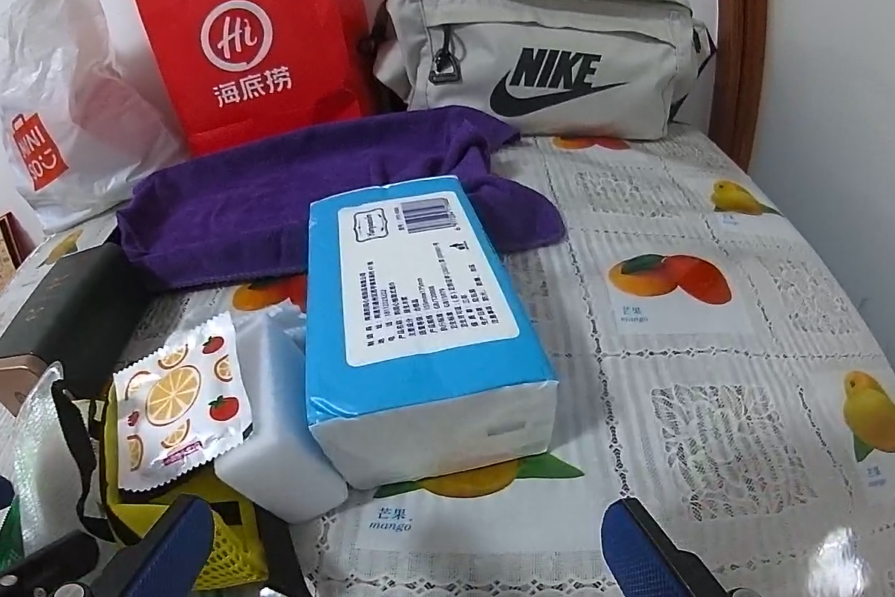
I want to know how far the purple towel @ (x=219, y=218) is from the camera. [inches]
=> 14.9
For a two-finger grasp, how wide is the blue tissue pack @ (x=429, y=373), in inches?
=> 3.3
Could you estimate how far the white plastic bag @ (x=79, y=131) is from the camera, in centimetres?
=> 36.6
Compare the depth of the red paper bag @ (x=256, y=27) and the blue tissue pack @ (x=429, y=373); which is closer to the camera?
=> blue tissue pack
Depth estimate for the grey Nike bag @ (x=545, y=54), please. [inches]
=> 14.0
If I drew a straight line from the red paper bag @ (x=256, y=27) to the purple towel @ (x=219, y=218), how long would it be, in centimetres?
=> 21.9
